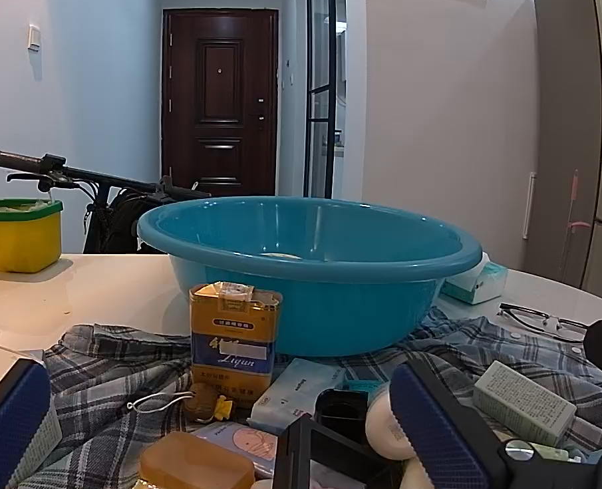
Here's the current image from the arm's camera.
Compare the depth of the spot at pixel (197,372) and the spot at pixel (66,237); which is closer to the camera?
Answer: spot at pixel (197,372)
Let me know the depth of the spot at pixel (279,140). Use meters. Leave out the unit.
Answer: 4.12
Give the depth of the spot at pixel (532,42) relative to the camera. Use meters. Leave out the unit.
Answer: 1.63
Depth estimate for the spot at pixel (123,42), please. Use meters. Leave out the unit.
Answer: 2.26
Relative to the camera, is the spot at pixel (450,463) nearer than the spot at pixel (468,189)?
Answer: yes
Could you work out the distance between the spot at pixel (123,42) and the spot at pixel (197,372) in meters? Leave out the unit.
Answer: 2.67
What's the 3D distance the spot at pixel (279,140) to the spot at pixel (468,189) in meters? Leave out the unit.
Answer: 2.67
